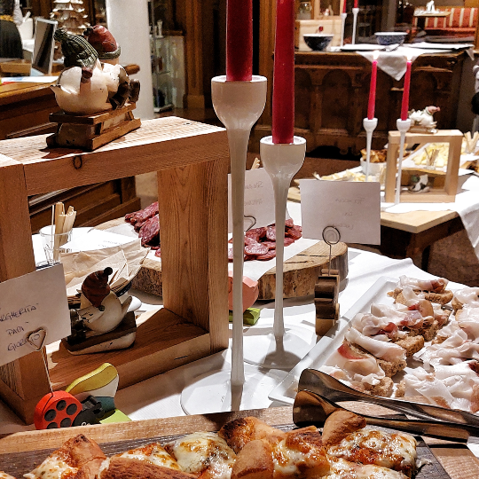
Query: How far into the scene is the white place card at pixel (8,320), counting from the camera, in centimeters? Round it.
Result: Around 74 centimeters.
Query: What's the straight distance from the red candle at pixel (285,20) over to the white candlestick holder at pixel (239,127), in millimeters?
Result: Around 121 millimeters.
